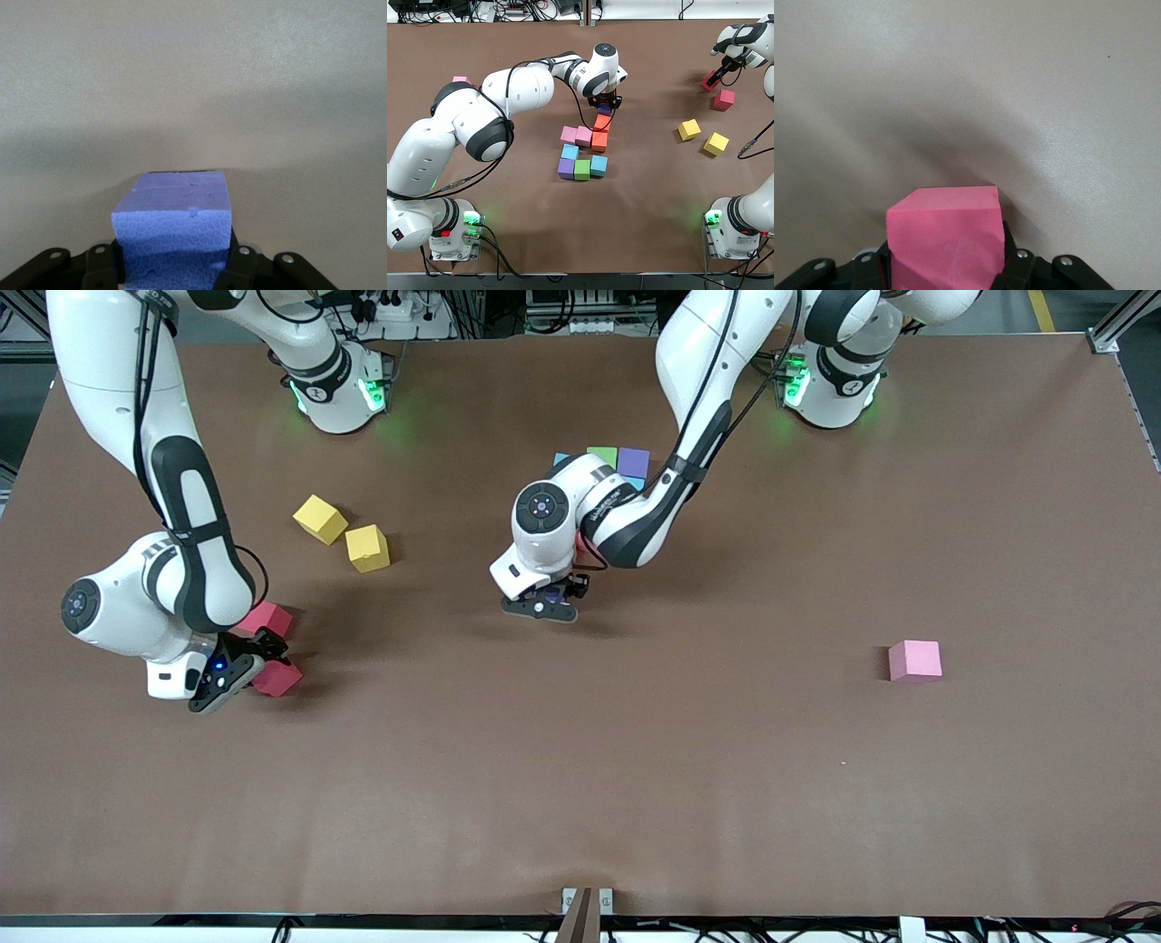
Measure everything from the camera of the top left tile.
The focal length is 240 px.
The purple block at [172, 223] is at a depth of 11.3 centimeters.
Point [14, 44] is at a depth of 15.2 centimeters.
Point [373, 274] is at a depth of 20.0 centimeters.
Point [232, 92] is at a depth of 16.4 centimeters.
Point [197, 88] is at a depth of 16.2 centimeters.
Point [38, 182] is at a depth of 17.1 centimeters.
